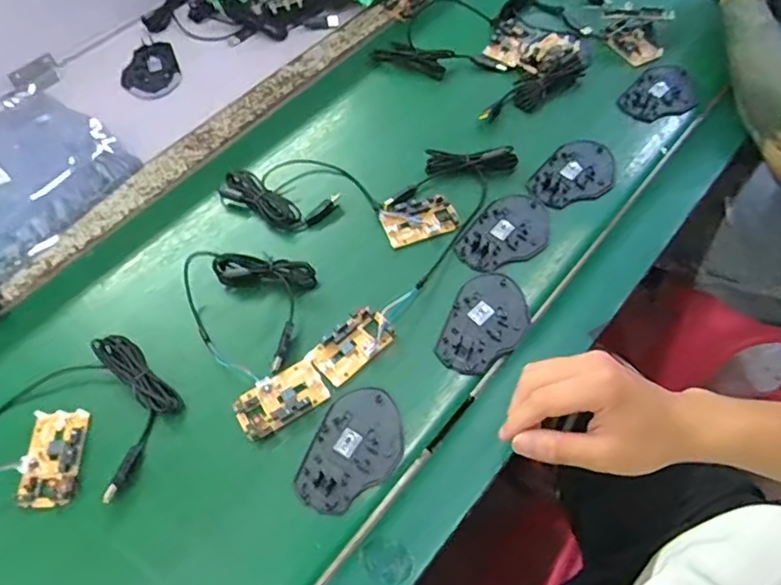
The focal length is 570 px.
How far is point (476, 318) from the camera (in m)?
0.524
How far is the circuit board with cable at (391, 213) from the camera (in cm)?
60.6
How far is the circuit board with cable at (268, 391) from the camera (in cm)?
51.5
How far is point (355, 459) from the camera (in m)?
0.468
